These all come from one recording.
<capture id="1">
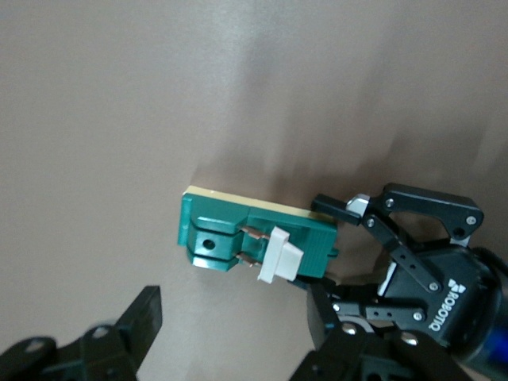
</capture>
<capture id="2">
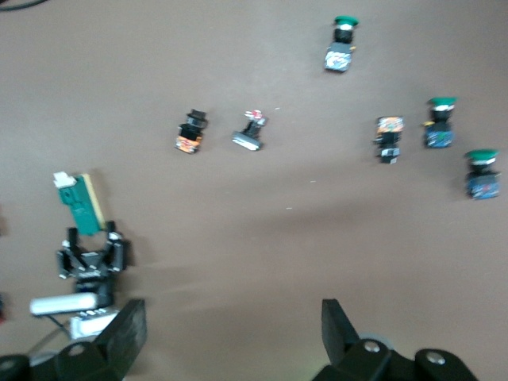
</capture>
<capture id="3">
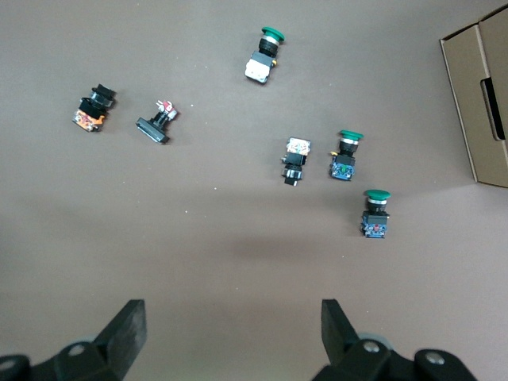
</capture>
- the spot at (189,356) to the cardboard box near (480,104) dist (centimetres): 65.4
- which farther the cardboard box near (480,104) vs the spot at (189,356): spot at (189,356)
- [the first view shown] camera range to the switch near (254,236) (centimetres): 21.4
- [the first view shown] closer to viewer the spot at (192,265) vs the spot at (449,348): spot at (449,348)
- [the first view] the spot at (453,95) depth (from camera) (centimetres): 21.2
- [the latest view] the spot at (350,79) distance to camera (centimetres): 49.2
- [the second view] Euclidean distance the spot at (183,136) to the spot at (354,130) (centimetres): 29.9
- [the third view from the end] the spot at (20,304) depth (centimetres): 30.3
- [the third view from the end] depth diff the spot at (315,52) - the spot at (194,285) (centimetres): -7.2
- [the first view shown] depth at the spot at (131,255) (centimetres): 27.4
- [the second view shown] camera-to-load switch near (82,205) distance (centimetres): 60.3
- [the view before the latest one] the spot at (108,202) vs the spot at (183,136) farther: spot at (108,202)
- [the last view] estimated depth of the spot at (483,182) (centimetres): 49.3
